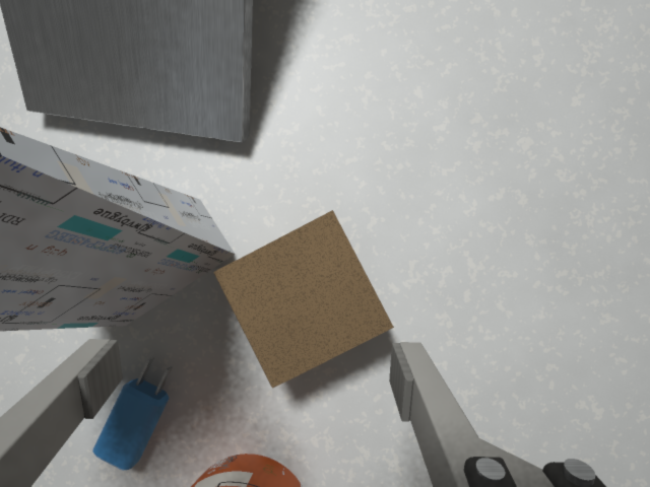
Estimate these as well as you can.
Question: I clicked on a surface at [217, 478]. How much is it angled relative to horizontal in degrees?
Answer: ~84 degrees.

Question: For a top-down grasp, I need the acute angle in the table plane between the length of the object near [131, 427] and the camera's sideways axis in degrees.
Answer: ~64 degrees.

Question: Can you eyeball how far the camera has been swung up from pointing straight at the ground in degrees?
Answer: ~2 degrees.

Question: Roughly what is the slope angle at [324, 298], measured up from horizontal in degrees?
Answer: ~0 degrees.

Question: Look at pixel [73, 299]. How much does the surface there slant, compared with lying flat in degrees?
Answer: ~79 degrees.

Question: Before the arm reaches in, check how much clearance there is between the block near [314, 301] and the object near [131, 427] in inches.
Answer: ~2.3 inches.

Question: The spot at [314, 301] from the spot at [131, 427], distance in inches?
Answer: ~5.3 inches.

